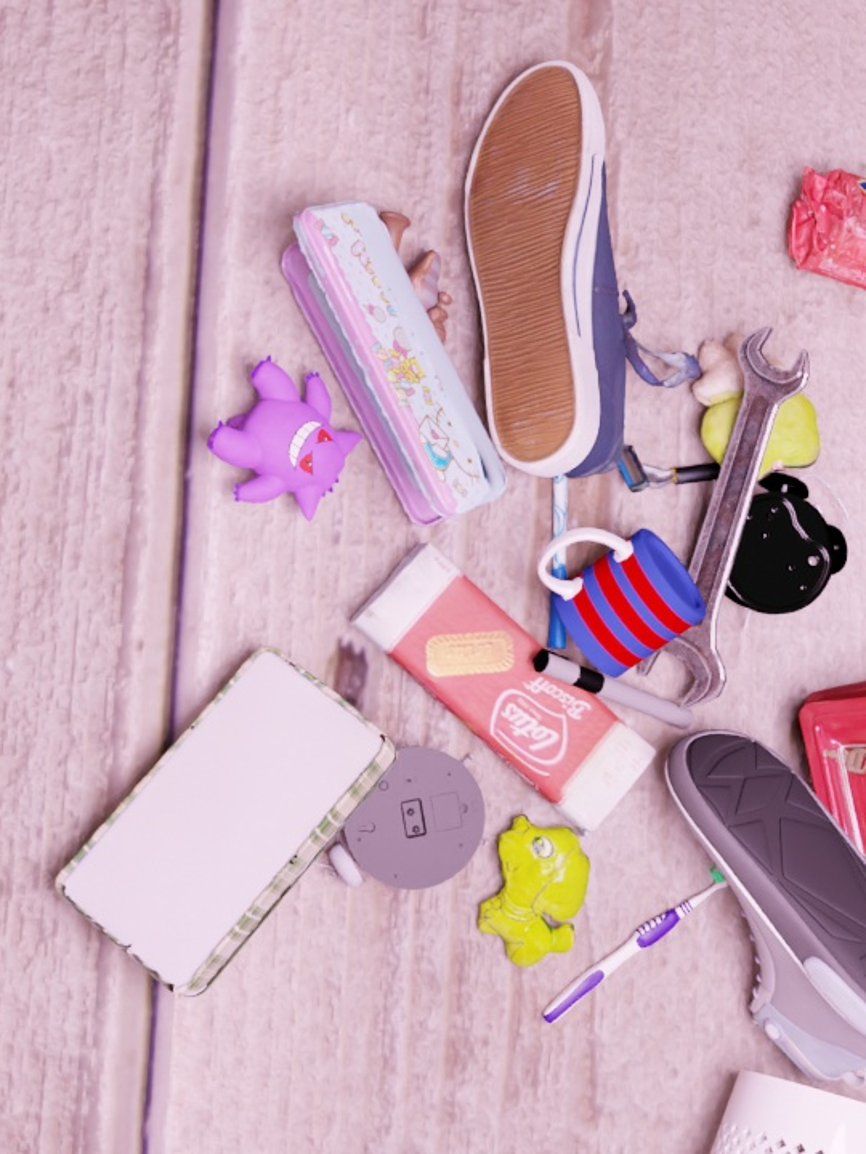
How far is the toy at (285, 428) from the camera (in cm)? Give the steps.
Edge pixels: (318, 373), (237, 500)
Actual span ≈ 9.9 cm
Span in pixels = √((318 − 237)² + (500 − 373)²) = 151 px
Focal length ≈ 1470 px
Depth = focal length × actual span ÷ span in pixels = 1470 × 9.9 ÷ 151 = 96.4 cm
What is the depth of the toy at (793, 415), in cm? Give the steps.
Edge pixels: (691, 387), (815, 461)
Actual span ≈ 10.5 cm
Span in pixels = √((815 − 691)² + (461 − 387)²) = 144 px
Depth = focal length × actual span ÷ span in pixels = 1470 × 10.5 ÷ 144 = 107.2 cm
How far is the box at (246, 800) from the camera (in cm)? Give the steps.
Edge pixels: (334, 691), (118, 945)
Actual span ≈ 21.2 cm
Span in pixels = √((334 − 118)² + (945 − 691)²) = 333 px
Depth = focal length × actual span ÷ span in pixels = 1470 × 21.2 ÷ 333 = 93.6 cm
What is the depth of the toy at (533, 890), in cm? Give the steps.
Edge pixels: (555, 826), (517, 966)
Actual span ≈ 10.0 cm
Span in pixels = √((555 − 517)² + (966 − 826)²) = 145 px
Depth = focal length × actual span ÷ span in pixels = 1470 × 10.0 ÷ 145 = 101.4 cm
